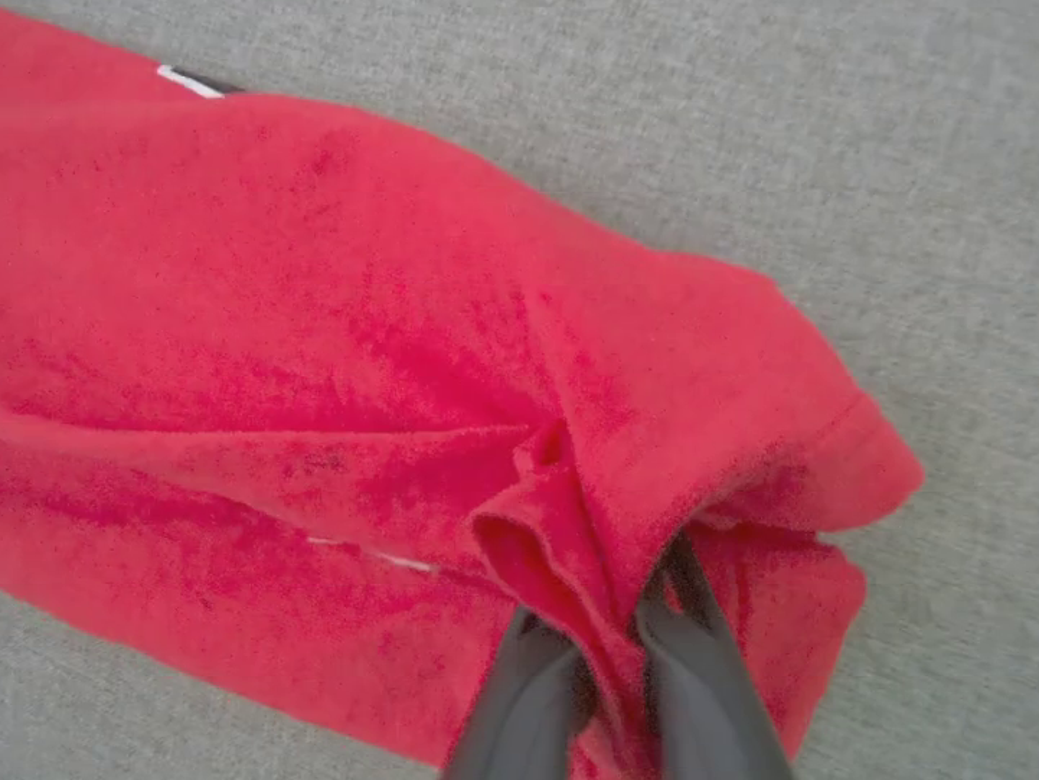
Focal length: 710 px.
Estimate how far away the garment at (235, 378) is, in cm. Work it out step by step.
Actual size: about 13.0 cm
Opposite edges: (127, 643), (347, 107)
Size in the image = sqrt((347 - 127)^2 + (643 - 107)^2) = 579 px
Depth = focal length * actual size / size in the image = 710 * 13.0 / 579 = 15.9 cm
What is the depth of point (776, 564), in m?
0.13
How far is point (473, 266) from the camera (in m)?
0.14
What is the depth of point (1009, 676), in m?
0.14
